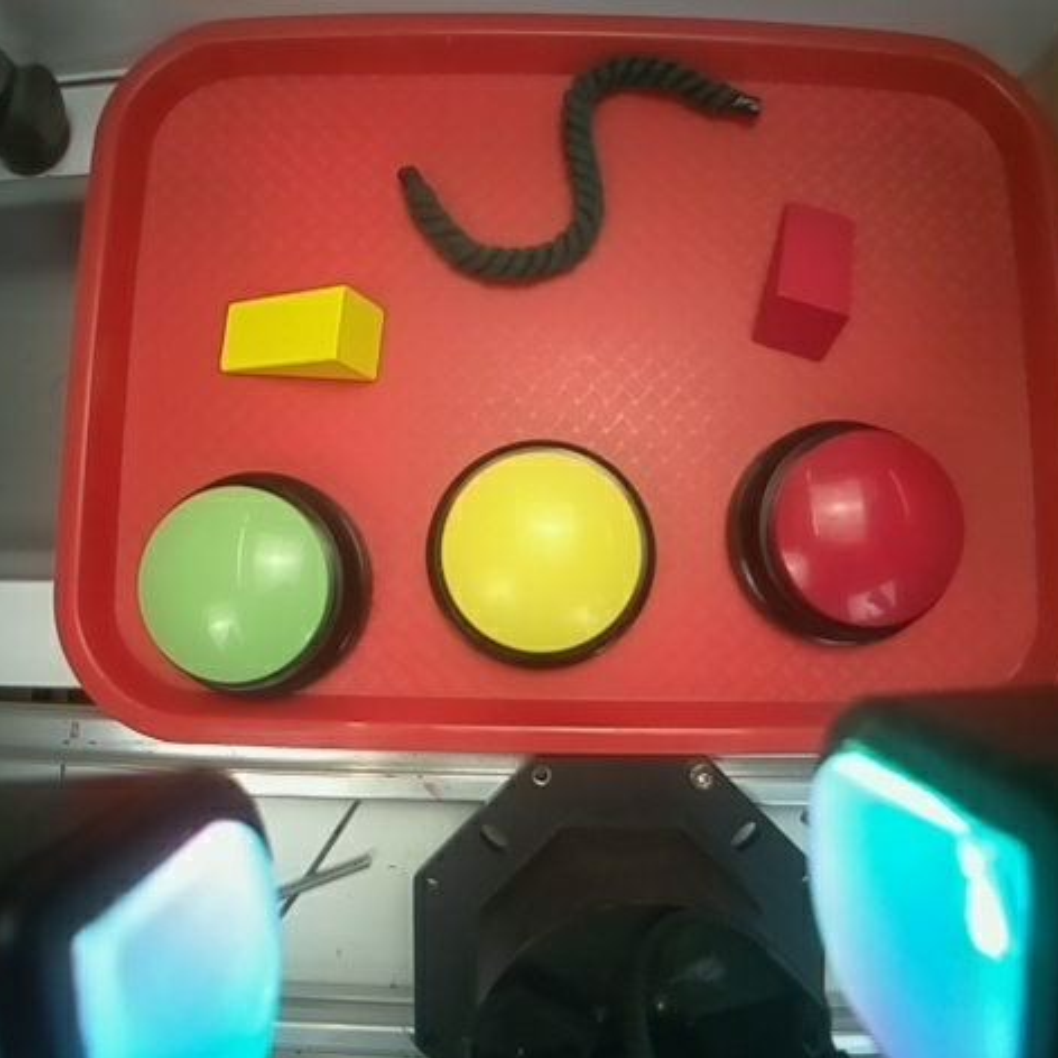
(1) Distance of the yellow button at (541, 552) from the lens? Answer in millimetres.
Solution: 260 millimetres
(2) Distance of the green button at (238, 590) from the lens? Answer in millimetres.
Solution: 256 millimetres
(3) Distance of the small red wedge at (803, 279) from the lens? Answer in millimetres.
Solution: 287 millimetres
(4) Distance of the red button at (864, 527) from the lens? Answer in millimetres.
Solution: 267 millimetres
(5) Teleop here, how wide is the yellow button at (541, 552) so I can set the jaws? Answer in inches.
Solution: 3.1 inches
